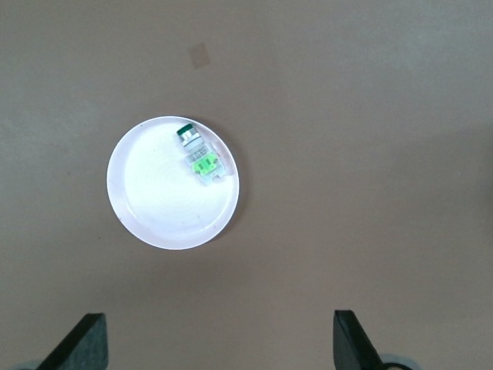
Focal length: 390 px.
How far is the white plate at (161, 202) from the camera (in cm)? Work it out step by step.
True size ~ 18.6 cm
Edges: (173, 116), (173, 249)
Apparent size = 249 - 116 = 133 px
Distance from the camera = focal length * true size / apparent size = 390 * 18.6 / 133 = 54.5 cm
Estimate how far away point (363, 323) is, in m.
0.547
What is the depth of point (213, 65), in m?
0.515
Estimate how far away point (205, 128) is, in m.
0.509
